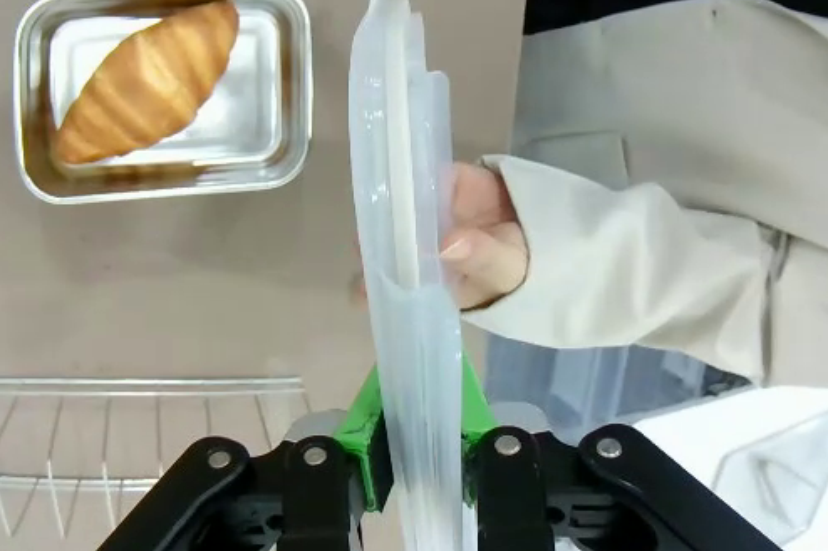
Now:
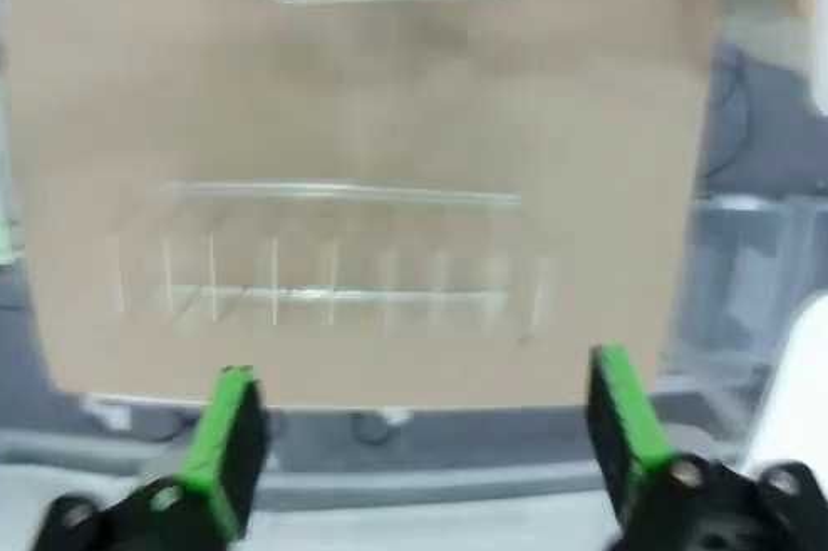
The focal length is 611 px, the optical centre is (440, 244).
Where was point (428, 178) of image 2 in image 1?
[206, 367]
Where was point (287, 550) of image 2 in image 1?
out of view
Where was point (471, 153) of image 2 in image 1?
[248, 339]
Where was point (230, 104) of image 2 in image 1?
[2, 300]
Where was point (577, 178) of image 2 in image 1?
[361, 353]
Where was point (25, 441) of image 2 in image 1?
out of view
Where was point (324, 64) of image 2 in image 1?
[89, 257]
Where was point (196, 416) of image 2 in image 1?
hidden
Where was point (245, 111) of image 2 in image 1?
[17, 306]
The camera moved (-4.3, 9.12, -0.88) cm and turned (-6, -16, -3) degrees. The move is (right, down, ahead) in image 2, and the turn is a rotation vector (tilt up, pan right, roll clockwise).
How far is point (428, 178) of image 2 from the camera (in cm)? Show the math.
In image 1: (206, 367)
Lens distortion: too large to triangulate
Depth ≈ 47.8 cm
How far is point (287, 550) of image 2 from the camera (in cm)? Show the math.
In image 1: out of view, so can't triangulate
Depth ≈ 145.9 cm
